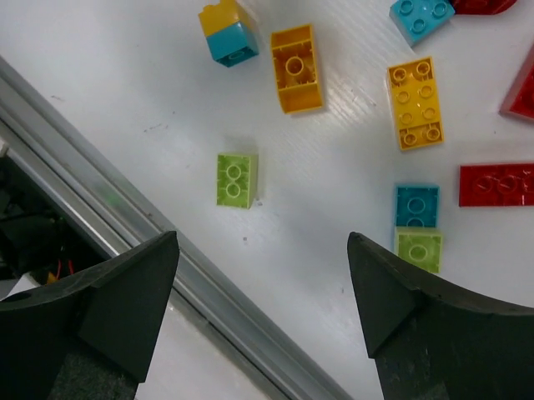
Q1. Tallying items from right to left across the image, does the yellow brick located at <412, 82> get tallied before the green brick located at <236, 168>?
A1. yes

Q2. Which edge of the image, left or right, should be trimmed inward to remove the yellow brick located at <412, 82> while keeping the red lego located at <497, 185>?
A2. left

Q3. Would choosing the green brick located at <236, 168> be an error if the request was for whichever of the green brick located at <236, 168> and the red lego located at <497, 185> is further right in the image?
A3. yes

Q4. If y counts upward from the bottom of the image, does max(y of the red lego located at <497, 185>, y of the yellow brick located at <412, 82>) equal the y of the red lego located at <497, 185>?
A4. no

